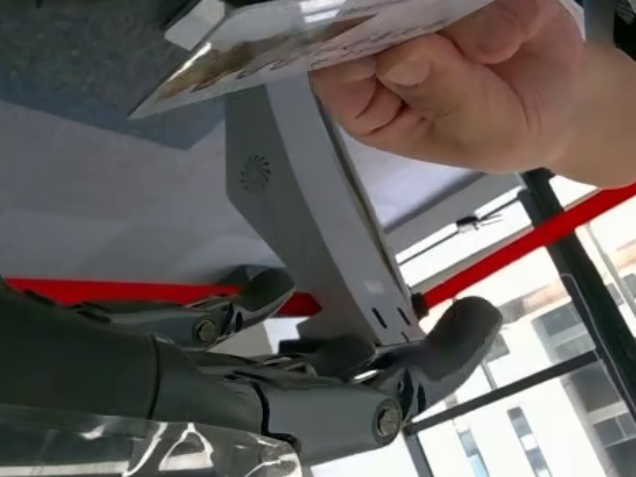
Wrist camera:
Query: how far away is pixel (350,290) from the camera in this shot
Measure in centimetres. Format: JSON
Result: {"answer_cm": 117.6}
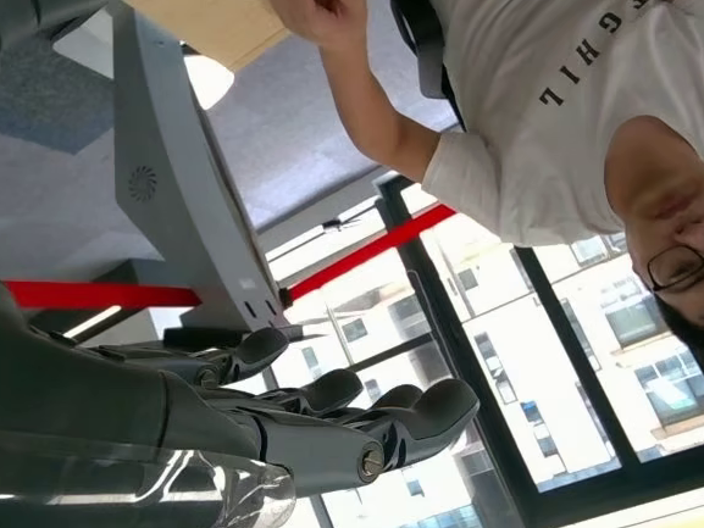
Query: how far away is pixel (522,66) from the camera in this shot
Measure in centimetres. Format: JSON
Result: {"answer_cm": 83.0}
